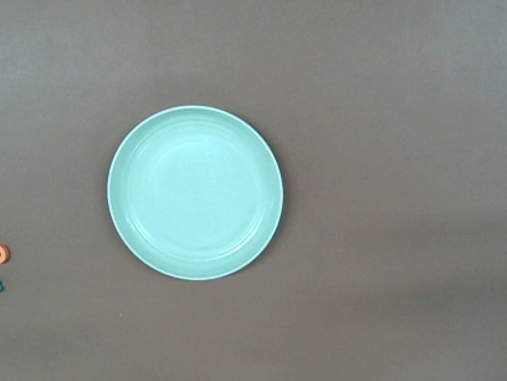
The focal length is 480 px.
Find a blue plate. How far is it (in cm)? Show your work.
Pixel: (194, 182)
Edges: (108, 192), (282, 192)
Apparent span = 282 - 108 = 174 px
True span ≈ 19.7 cm
Distance from the camera = focal length * true span / apparent span = 480 * 19.7 / 174 = 54.3 cm
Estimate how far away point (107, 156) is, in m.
0.558
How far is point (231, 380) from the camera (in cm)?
63.3
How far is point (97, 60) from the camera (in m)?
0.531
